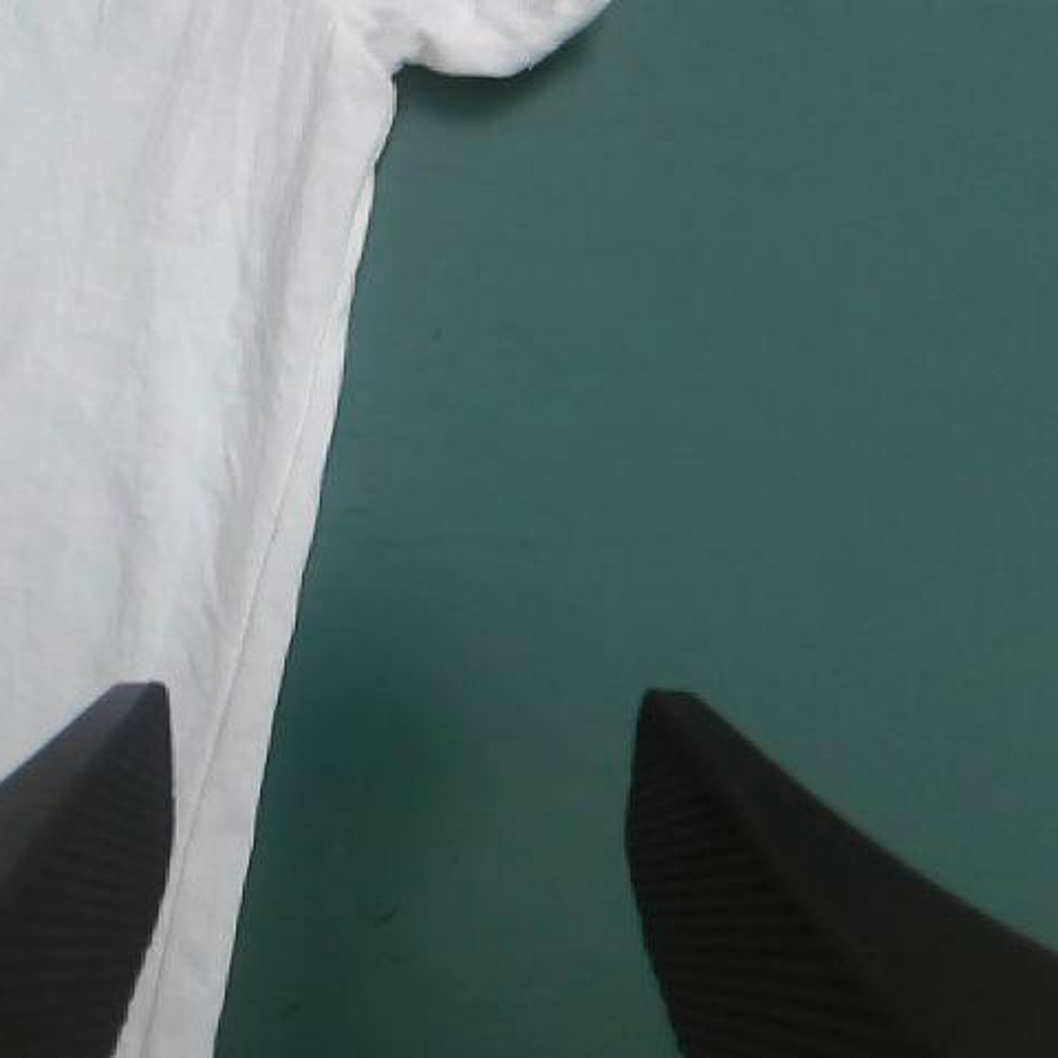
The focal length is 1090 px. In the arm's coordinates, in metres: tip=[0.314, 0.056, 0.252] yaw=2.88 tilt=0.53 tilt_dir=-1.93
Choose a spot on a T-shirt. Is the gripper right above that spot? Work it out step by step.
T-shirt: pixel (23, 252)
Where the gripper would land: (355, 704)
Gap right in the picture ≈ -0.093 m
Gap up in the picture ≈ 0.120 m
Picture right, in the arm's axes = (cos(yaw), sin(yaw)) = (cos(2.88), sin(2.88)) = (-0.966, 0.259)
Picture up, in the arm's axes = (-sin(yaw), cos(yaw)) = (-0.259, -0.966)
Move = gap right × picture right + gap up × picture up = -0.093 × (-0.966, 0.259) + 0.120 × (-0.259, -0.966) = (0.059, -0.140) m
New position = tip + move = (0.314, 0.056) + (0.059, -0.140) = (0.373, -0.084) m
Distance to move = √(0.059² + (-0.140)²) = 0.152 m
Lined up (within 0.02 m)? 0.152 ≥ 0.02, so no
